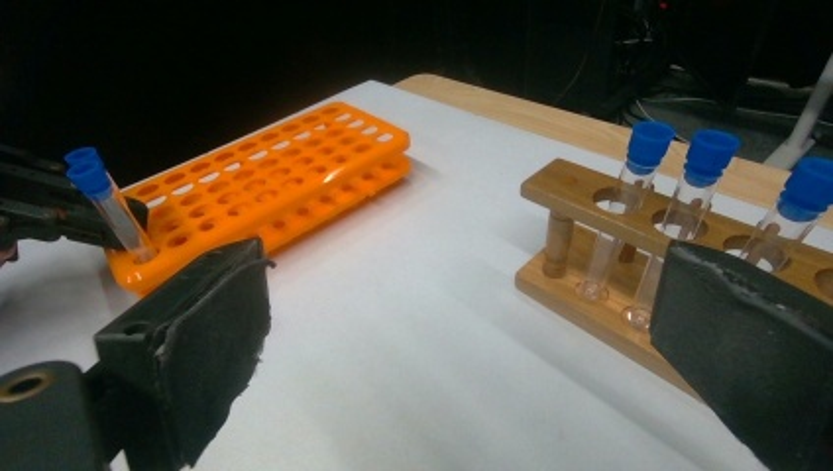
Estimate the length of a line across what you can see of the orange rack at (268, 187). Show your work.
Physical size ~ 23.9 cm
Edges: (109, 259), (403, 133)
Apparent size = sqrt((403 - 109)**2 + (259 - 133)**2) = 320 px
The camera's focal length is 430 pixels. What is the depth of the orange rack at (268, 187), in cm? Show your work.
Depth = focal length * physical size / apparent size = 430 * 23.9 / 320 = 32.1 cm
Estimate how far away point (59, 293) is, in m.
0.34
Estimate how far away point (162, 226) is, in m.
0.31
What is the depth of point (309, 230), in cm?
36.3
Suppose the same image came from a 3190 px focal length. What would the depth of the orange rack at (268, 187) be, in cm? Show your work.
Depth = focal length * physical size / apparent size = 3190 * 23.9 / 320 = 238.3 cm
